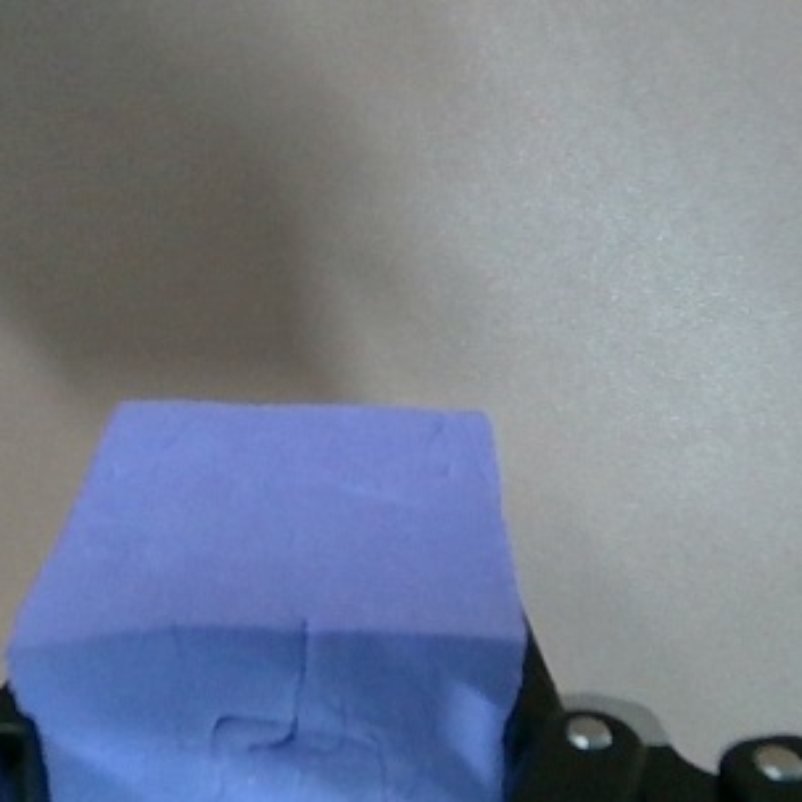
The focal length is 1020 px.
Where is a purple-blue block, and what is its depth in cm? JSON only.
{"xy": [267, 645], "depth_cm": 11.7}
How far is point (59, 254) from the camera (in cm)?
26.1
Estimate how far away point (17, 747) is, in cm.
11.9
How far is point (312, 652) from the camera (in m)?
0.12
